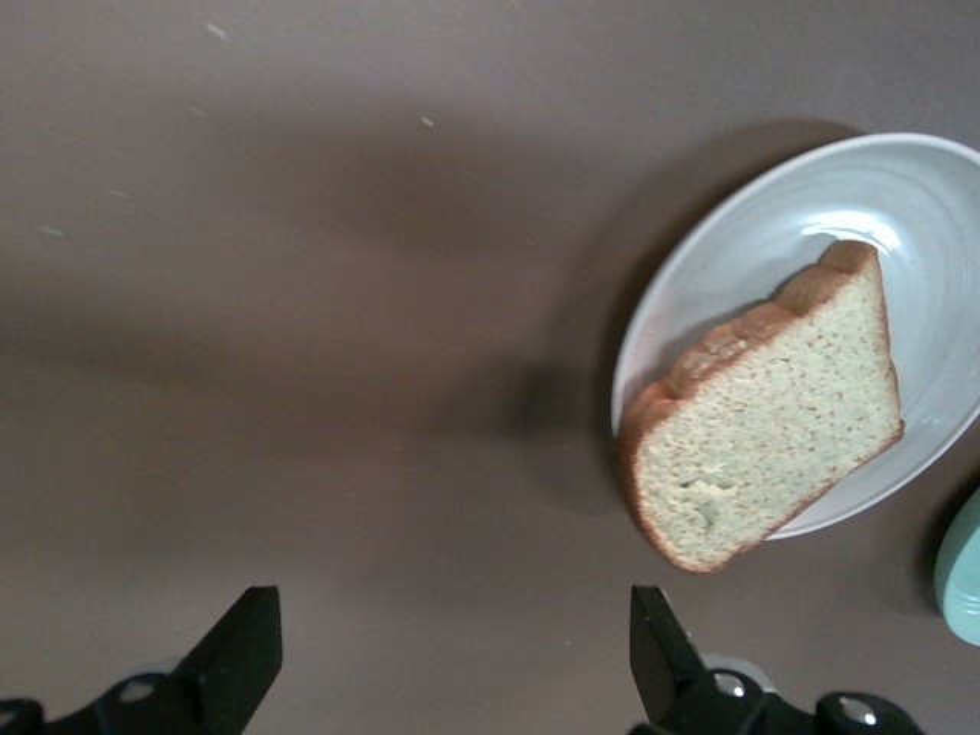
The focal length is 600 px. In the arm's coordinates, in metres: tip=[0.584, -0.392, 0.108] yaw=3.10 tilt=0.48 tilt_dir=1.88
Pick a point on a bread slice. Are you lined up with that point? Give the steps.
Bread slice: pixel (766, 414)
Going straight down, the gripper lands at: (424, 384)
Gap right in the image ≈ 0.142 m
Gap up in the image ≈ -0.009 m
Image right, in the arm's axes = (cos(yaw), sin(yaw)) = (cos(3.10), sin(3.10)) = (-0.999, 0.042)
Image up, in the arm's axes = (-sin(yaw), cos(yaw)) = (-0.042, -0.999)
Move = gap right × image right + gap up × image up = 0.142 × (-0.999, 0.042) + (-0.009) × (-0.042, -0.999) = (-0.141, 0.015) m
Goal = tip + move = (0.584, -0.392) + (-0.141, 0.015) = (0.443, -0.377) m
Distance to move = √((-0.141)² + 0.015²) = 0.142 m
Lined up (within 0.02 m)? 0.142 ≥ 0.02, so no
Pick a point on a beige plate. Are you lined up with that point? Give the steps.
Beige plate: pixel (921, 199)
Going straight down, the gripper lands at: (424, 384)
Gap right in the image ≈ 0.216 m
Gap up in the image ≈ 0.070 m
Image right, in the arm's axes = (cos(yaw), sin(yaw)) = (cos(3.10), sin(3.10)) = (-0.999, 0.042)
Image up, in the arm's axes = (-sin(yaw), cos(yaw)) = (-0.042, -0.999)
Move = gap right × image right + gap up × image up = 0.216 × (-0.999, 0.042) + 0.070 × (-0.042, -0.999) = (-0.219, -0.061) m
Goal = tip + move = (0.584, -0.392) + (-0.219, -0.061) = (0.365, -0.453) m
Distance to move = √((-0.219)² + (-0.061)²) = 0.227 m
Lined up (within 0.02 m)? 0.227 ≥ 0.02, so no
